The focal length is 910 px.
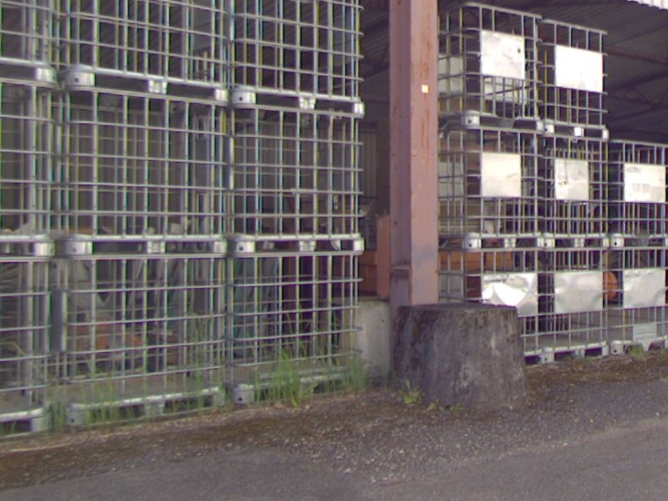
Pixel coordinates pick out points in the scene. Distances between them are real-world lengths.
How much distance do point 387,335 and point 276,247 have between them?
55.0 inches

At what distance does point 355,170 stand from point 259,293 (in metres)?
1.69

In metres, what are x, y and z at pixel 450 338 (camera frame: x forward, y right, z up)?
(7.30, 0.96, -0.69)

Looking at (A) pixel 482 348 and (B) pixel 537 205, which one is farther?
(B) pixel 537 205

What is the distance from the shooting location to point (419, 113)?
8154 millimetres

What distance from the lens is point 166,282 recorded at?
8.60 meters

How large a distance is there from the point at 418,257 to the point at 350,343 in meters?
1.00

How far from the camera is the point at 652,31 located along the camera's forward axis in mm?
17023

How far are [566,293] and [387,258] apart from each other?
2.03 meters

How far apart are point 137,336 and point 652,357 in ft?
17.1

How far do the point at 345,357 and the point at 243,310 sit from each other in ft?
4.42

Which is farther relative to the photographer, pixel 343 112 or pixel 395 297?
pixel 395 297

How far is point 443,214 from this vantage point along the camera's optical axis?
8915mm

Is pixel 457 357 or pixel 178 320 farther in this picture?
pixel 178 320

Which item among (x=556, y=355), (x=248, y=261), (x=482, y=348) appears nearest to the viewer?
(x=482, y=348)

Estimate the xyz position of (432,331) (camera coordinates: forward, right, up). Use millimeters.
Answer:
(7429, 822, -636)

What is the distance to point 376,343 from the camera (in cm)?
850

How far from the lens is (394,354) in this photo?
797cm

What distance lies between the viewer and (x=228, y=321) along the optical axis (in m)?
8.51

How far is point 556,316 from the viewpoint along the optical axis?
10422 millimetres

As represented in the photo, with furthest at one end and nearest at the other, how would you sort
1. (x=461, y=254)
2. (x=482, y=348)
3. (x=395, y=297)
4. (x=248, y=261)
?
1. (x=461, y=254)
2. (x=248, y=261)
3. (x=395, y=297)
4. (x=482, y=348)

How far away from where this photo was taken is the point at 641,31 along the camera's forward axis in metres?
16.9

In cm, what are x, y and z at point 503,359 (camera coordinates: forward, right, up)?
(723, 138, -85)
